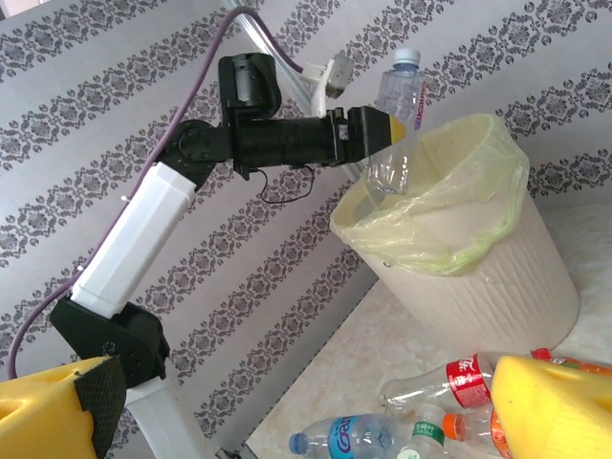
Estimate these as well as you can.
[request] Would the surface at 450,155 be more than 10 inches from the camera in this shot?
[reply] Yes.
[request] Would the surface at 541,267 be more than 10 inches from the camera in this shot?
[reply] Yes.
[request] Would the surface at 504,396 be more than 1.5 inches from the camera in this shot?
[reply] Yes.
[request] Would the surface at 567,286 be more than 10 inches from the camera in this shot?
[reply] Yes.
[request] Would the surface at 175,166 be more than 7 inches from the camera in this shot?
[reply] Yes.
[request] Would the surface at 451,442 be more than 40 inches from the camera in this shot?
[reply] No.
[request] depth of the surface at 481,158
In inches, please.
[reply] About 16.1 inches from the camera.
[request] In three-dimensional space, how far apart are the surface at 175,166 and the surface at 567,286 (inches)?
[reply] Approximately 21.1 inches.
